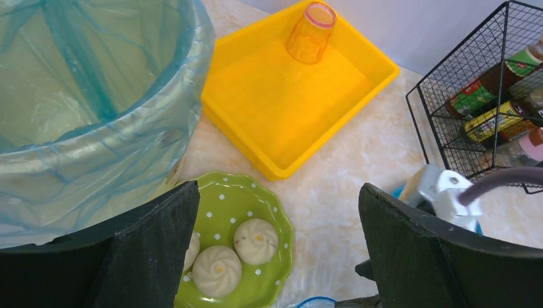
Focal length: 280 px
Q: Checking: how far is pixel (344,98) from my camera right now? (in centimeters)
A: About 56.0 centimeters.
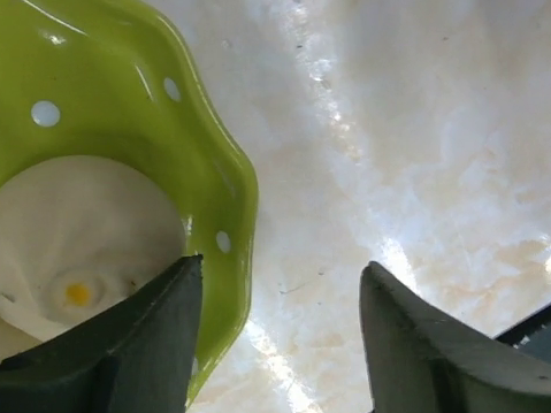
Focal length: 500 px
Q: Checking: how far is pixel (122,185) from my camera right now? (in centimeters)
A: About 14.1 centimeters.
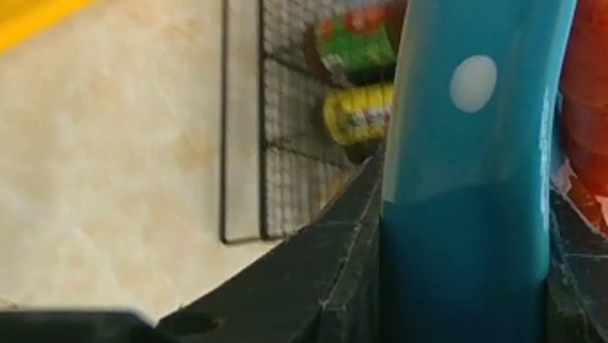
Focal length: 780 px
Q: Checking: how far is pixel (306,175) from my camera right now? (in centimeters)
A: About 69.2 centimeters.
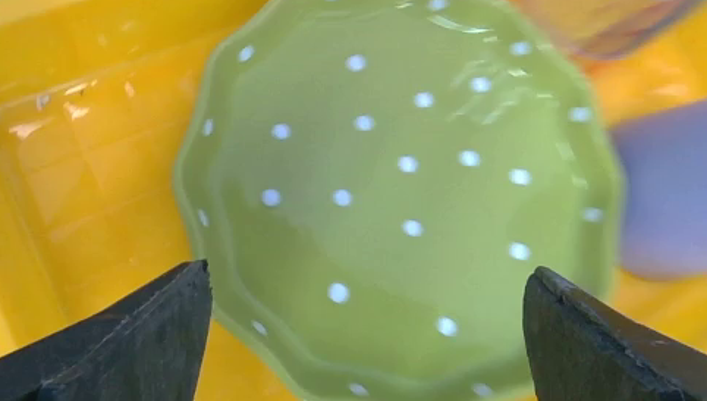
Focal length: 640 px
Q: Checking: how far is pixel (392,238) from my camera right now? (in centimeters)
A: About 27.0 centimeters.
